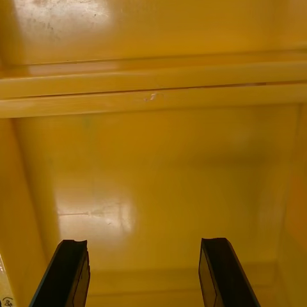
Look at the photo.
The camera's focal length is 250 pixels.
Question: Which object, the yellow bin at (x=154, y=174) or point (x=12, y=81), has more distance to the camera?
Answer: The yellow bin at (x=154, y=174).

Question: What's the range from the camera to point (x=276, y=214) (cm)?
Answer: Roughly 31.4 cm.

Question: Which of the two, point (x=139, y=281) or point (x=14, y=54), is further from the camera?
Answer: Point (x=139, y=281).

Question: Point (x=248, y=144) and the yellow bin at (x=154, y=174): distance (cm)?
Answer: Roughly 10.8 cm.

